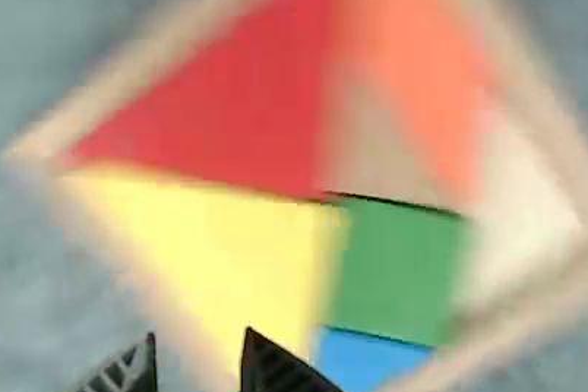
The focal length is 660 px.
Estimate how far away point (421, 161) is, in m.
0.156
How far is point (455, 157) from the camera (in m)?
0.155
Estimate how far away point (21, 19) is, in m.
0.160
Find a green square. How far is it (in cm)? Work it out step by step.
Pixel: (400, 258)
Edge pixels: (386, 336), (404, 204)
Size in pixels = √((404 - 386)² + (336 - 204)²) = 133 px
Actual size ≈ 3.4 cm
Depth = focal length · actual size / size in pixels = 660 · 3.4 / 133 = 16.9 cm
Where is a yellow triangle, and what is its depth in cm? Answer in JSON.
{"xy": [237, 258], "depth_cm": 16.5}
